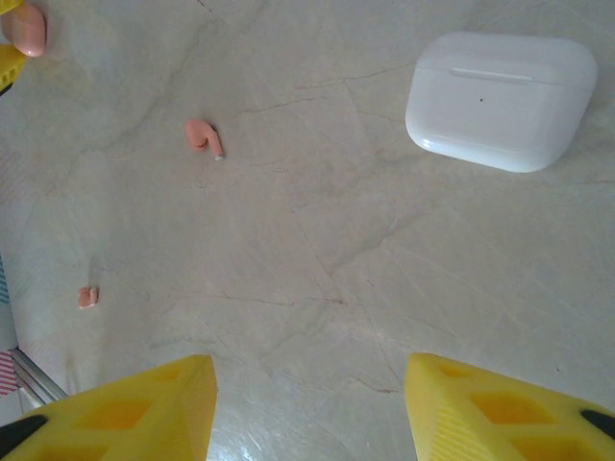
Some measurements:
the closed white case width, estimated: 2.3 in
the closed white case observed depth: 5.1 in
